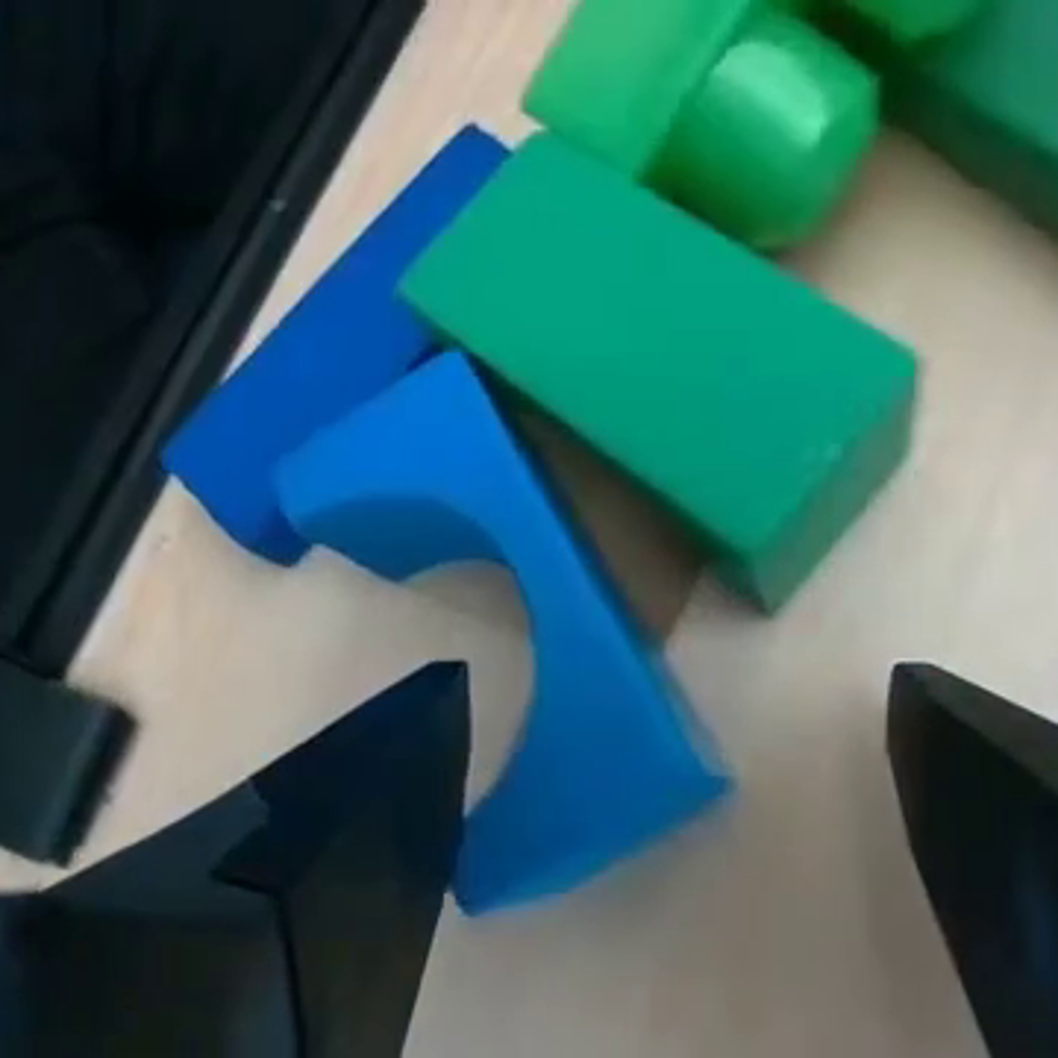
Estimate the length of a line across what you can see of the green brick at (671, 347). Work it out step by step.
Physical size ≈ 2.8 cm
Edge pixels: (591, 442), (751, 254)
Apparent size = √((751 − 591)² + (442 − 254)²) = 247 px
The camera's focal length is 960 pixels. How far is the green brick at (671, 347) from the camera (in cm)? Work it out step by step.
Depth = focal length × physical size / apparent size = 960 × 2.8 / 247 = 10.9 cm
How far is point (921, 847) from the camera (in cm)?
9.7
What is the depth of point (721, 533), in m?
0.101
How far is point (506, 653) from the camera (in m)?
0.134
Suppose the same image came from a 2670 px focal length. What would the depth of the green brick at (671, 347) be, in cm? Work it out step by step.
Depth = focal length × physical size / apparent size = 2670 × 2.8 / 247 = 30.3 cm
